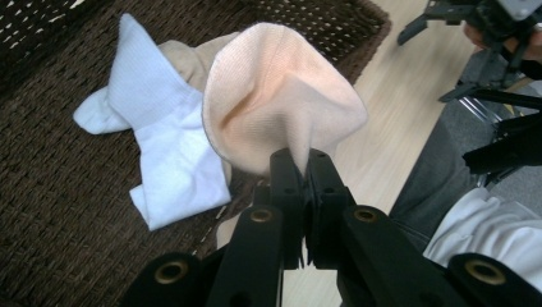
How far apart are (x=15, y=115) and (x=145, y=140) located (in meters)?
0.11

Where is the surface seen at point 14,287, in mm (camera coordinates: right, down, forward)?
(-220, 114, 237)

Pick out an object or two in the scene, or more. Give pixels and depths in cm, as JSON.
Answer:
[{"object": "peach sock", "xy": [281, 101], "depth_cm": 11.8}]

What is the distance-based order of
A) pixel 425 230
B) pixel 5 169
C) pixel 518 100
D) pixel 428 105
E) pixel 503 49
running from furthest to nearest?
pixel 518 100, pixel 425 230, pixel 428 105, pixel 503 49, pixel 5 169

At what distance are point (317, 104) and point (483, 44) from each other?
31.8 cm

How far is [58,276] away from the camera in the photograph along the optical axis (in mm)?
247

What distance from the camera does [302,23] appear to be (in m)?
0.31

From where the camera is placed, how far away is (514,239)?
36.3 centimetres

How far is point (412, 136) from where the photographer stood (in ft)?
1.29

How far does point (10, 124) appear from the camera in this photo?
250mm

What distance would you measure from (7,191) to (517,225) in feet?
1.95

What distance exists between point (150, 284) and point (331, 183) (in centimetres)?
5.5

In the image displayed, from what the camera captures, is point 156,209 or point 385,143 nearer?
point 156,209

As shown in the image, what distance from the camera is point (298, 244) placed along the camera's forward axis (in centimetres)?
8.1

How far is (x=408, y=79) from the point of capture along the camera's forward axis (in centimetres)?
40.6

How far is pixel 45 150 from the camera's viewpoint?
25.6cm

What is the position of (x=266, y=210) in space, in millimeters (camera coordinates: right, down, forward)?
(-1, 15, 73)
